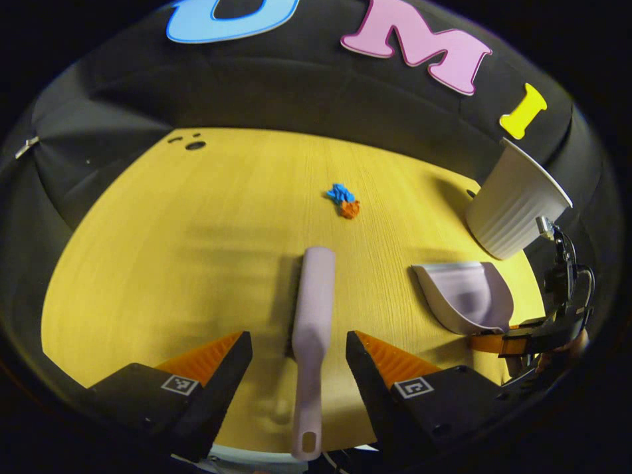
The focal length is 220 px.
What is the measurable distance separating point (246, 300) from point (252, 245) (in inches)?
3.52

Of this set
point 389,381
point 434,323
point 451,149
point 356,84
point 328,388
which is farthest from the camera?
point 451,149

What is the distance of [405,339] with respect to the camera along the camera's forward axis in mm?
229

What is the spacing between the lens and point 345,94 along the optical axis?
15.88 inches

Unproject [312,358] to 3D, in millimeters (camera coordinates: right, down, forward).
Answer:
(-1, 117, 154)

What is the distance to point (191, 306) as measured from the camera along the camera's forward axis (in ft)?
0.670

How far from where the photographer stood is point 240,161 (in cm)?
41.1

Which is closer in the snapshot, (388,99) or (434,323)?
(434,323)

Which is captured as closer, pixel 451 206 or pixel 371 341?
pixel 371 341

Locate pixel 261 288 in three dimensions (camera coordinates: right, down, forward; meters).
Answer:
(-0.065, 0.071, 0.242)

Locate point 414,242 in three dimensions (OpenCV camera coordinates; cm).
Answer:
(17.6, 1.0, 35.1)

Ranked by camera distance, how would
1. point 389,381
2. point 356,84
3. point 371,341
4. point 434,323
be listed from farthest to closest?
point 356,84 > point 434,323 > point 371,341 > point 389,381

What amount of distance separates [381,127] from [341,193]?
0.327 meters

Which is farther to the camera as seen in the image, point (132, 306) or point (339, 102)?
point (339, 102)

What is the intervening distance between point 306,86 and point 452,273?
1.776 feet

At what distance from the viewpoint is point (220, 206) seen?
1.043 ft

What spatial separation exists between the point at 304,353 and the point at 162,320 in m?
0.170

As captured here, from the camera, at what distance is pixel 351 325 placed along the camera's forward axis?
23.2 centimetres

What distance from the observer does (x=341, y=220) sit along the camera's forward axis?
351 millimetres

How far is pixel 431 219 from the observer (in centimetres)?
41.1

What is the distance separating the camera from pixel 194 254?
251 millimetres

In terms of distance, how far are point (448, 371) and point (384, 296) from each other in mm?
205

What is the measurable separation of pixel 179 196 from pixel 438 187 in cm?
63.4
